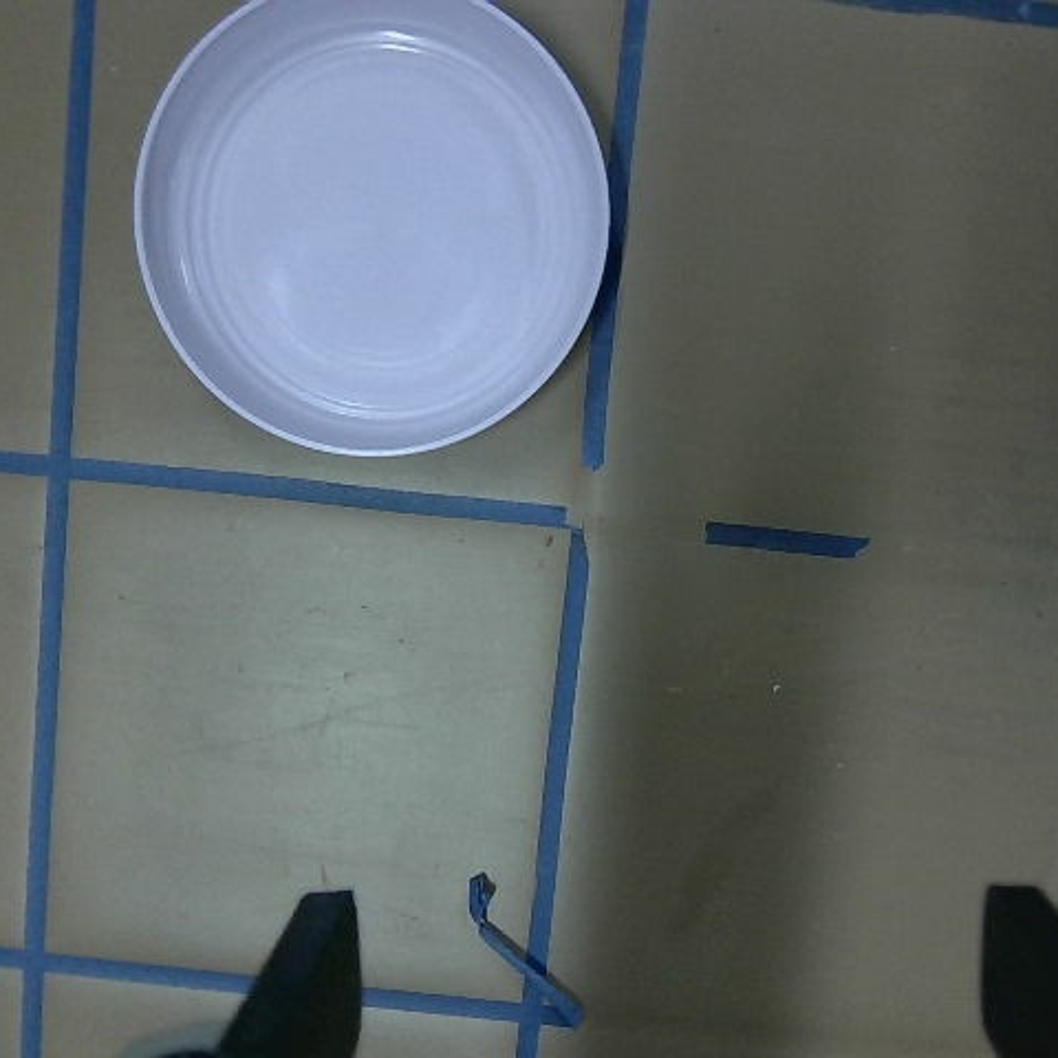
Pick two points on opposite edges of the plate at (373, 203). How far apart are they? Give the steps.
Physical span ≈ 19.9 cm
Edges: (135, 227), (607, 227)
Span in pixels = 607 − 135 = 472 px
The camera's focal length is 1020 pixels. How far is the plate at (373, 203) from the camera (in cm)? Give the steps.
Depth = focal length × physical span ÷ span in pixels = 1020 × 19.9 ÷ 472 = 43.0 cm
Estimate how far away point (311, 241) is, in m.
0.45
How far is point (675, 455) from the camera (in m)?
0.46
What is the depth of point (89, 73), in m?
0.45
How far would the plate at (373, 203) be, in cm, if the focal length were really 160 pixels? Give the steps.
Depth = focal length × physical span ÷ span in pixels = 160 × 19.9 ÷ 472 = 6.7 cm
